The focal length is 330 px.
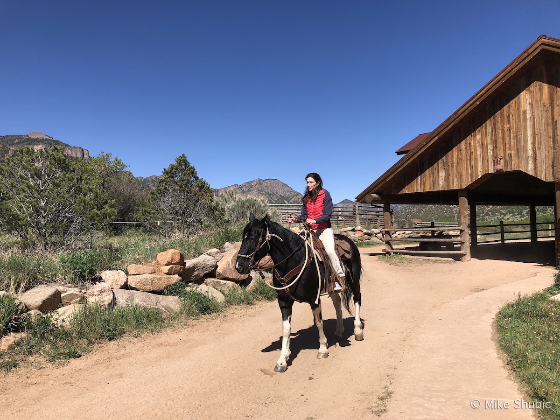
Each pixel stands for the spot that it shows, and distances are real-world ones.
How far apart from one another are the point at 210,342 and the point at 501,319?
18.2 feet

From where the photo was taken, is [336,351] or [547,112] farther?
[547,112]

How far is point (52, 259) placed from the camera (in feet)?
26.6

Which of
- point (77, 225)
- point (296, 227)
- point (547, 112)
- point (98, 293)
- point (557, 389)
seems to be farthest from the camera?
point (296, 227)

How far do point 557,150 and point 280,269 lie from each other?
1186cm

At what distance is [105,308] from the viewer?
22.1 ft

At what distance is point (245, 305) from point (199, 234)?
18.0 feet

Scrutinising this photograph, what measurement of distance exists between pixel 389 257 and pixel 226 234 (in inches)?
319

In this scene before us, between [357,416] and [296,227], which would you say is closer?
[357,416]

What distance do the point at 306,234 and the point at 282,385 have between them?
228 centimetres

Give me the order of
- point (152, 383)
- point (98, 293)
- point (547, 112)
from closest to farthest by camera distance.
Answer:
1. point (152, 383)
2. point (98, 293)
3. point (547, 112)

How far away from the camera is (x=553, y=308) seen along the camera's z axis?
20.9 ft

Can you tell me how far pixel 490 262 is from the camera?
14.0 meters

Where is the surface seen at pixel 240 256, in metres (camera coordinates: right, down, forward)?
(-0.54, 0.63, 4.46)

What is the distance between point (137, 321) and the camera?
6664 millimetres

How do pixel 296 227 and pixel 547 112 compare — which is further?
pixel 296 227

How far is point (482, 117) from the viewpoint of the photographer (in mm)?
13508

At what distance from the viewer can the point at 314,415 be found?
3645 mm

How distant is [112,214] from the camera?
34.2 feet

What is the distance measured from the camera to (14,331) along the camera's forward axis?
18.6 ft

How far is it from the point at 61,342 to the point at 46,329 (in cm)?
46

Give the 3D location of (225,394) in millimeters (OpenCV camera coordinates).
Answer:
(-695, 2354, 4184)

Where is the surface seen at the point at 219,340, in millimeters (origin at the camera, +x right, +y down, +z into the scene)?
(-1139, 2468, 6168)
